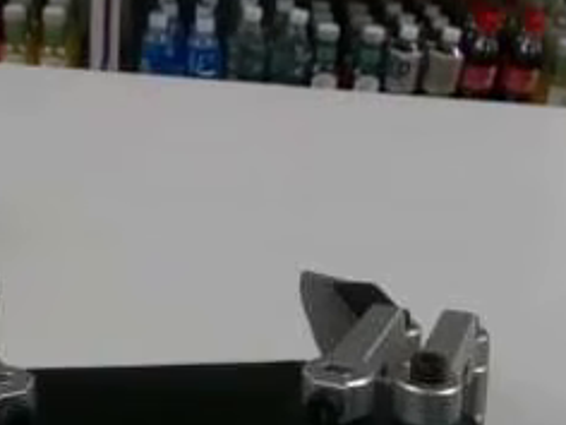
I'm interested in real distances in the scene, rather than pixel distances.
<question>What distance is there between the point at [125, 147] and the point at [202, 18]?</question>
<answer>About 0.94 metres, straight-line.</answer>
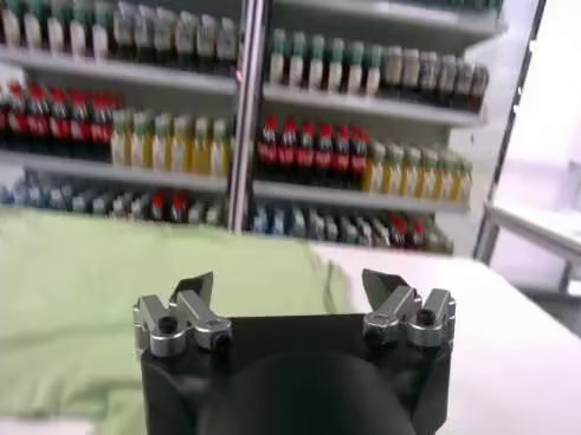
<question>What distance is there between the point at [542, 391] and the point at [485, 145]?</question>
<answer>About 1.31 metres, straight-line.</answer>
